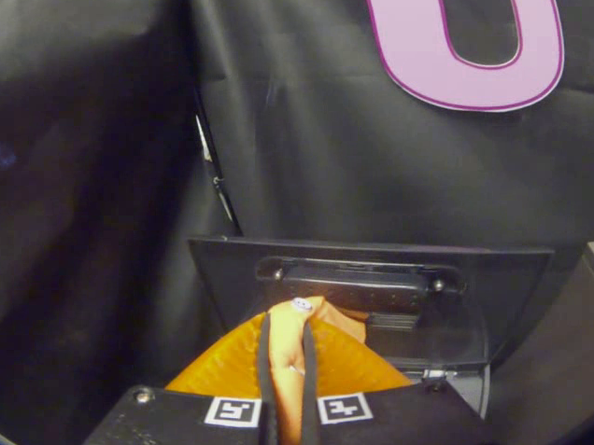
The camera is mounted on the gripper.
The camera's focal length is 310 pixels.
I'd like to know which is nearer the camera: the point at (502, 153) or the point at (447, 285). Looking at the point at (502, 153) and the point at (447, 285), the camera sits closer to the point at (447, 285).
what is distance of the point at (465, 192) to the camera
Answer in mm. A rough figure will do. The image puts the point at (465, 192) at a depth of 404 millimeters.
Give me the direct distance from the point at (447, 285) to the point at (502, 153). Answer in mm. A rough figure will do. A string stretched from the point at (447, 285) to the point at (502, 153) would measure 263 millimeters.
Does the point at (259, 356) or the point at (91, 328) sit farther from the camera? For the point at (259, 356) versus the point at (91, 328), the deeper object is the point at (91, 328).
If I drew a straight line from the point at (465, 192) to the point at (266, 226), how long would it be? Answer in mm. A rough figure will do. The real-world distance between the point at (465, 192) and the point at (266, 226) is approximately 334 millimeters.
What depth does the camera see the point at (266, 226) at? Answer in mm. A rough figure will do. In camera coordinates, the point at (266, 226) has a depth of 534 millimeters.
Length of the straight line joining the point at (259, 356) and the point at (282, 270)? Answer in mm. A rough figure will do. The 3D distance between the point at (259, 356) and the point at (282, 270) comes to 165 millimeters.
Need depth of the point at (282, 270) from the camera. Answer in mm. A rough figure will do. The camera is separated from the point at (282, 270) by 268 millimeters.
